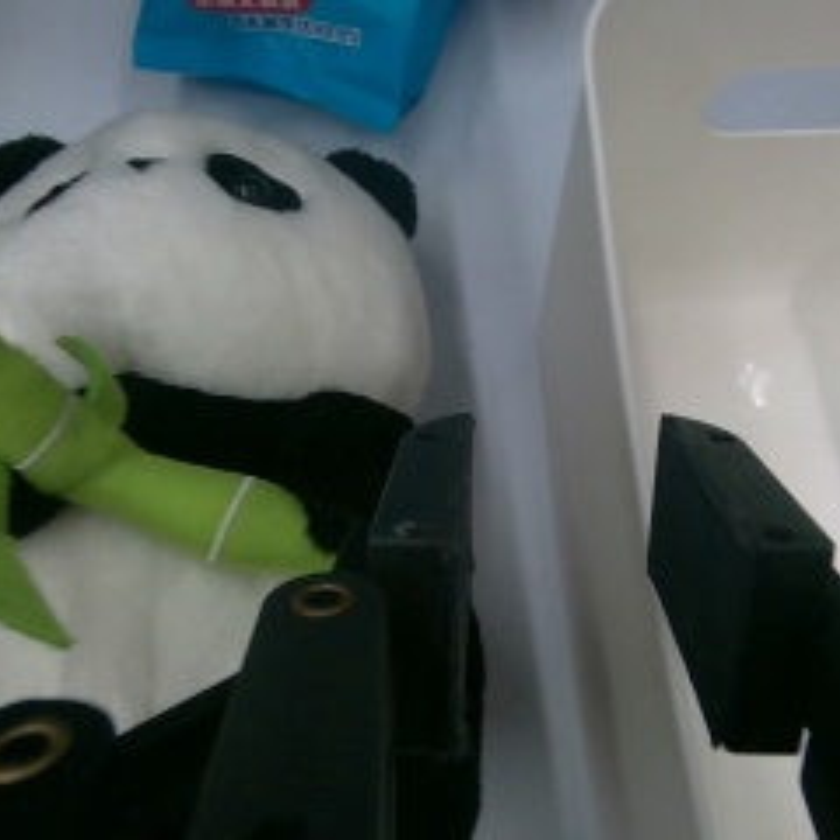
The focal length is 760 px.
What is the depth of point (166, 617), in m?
0.154
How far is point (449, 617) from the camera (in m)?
0.075
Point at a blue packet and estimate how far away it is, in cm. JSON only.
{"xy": [288, 43], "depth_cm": 29.3}
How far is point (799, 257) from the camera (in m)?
0.278
